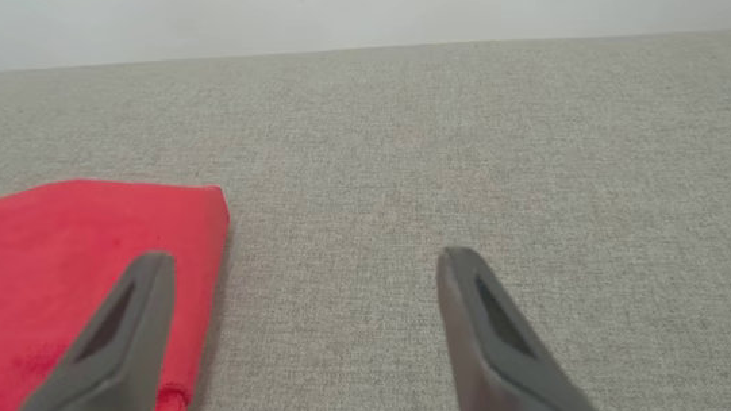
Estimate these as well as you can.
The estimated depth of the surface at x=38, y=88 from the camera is forty-one centimetres.
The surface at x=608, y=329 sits twenty centimetres from the camera.
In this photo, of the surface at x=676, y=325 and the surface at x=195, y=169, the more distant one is the surface at x=195, y=169.
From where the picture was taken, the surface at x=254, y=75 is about forty centimetres away.
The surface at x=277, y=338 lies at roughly twenty-one centimetres from the camera.
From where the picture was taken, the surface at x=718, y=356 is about nineteen centimetres away.
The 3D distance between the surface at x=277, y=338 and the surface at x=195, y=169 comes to eleven centimetres.
